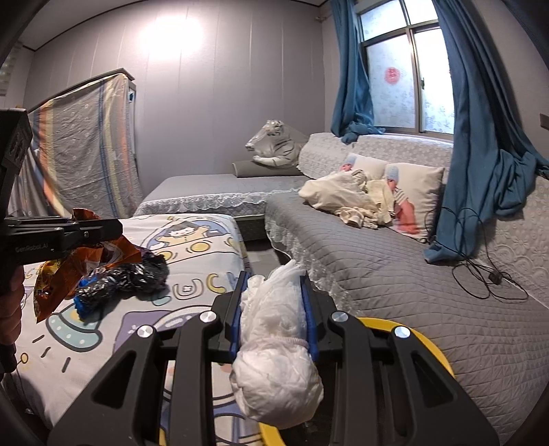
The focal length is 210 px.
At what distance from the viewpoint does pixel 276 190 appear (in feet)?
5.061

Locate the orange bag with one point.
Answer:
(79, 264)

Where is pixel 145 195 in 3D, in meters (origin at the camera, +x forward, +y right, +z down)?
(2.060, -1.467, -0.320)

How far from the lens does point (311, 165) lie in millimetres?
2029

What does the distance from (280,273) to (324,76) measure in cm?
288.2

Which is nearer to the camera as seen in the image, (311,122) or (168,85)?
(168,85)

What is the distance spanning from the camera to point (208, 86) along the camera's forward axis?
6.073 ft

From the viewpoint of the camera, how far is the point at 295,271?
10.7 centimetres

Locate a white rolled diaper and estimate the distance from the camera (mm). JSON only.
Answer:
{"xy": [275, 343], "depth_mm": 69}

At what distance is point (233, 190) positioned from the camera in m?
1.536

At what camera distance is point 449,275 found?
52.3 cm

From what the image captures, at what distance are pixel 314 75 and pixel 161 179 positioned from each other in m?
2.220

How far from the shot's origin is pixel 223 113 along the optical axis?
202.6 cm

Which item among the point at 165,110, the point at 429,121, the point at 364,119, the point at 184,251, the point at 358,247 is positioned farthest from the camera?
the point at 165,110

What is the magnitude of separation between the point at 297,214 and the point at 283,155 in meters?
1.272

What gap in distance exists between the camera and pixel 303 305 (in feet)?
0.291

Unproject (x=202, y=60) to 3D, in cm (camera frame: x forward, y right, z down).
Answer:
(169.8, -78.8, -178.7)

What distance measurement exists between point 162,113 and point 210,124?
56.9cm

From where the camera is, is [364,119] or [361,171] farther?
[364,119]
